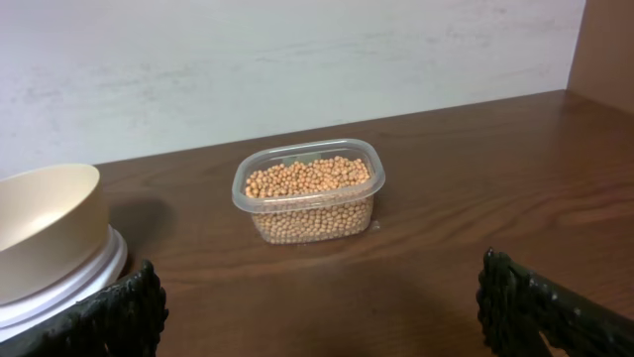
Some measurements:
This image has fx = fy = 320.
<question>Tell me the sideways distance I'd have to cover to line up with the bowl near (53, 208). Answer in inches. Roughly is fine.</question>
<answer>That's 12 in to the left.</answer>
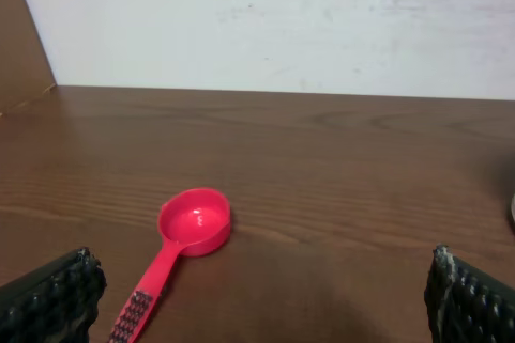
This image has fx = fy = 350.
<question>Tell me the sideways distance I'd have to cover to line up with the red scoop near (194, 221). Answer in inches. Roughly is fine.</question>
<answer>That's 3 in to the left.</answer>
